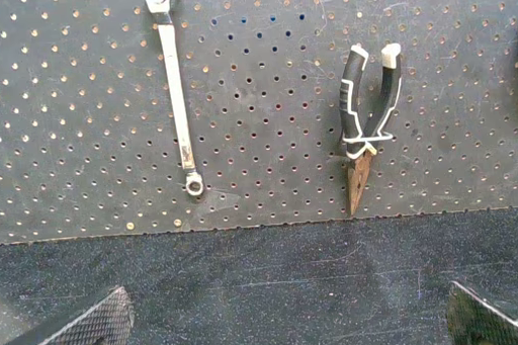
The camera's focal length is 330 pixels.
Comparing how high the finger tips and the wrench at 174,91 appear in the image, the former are lower.
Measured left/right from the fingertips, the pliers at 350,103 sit 4.8 centimeters to the right.
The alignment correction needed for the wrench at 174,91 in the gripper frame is 11.4 centimeters to the left and 1.4 centimeters up.
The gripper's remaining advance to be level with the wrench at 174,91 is 23.6 centimeters.
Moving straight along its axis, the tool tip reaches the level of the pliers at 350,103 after 22.2 centimeters.
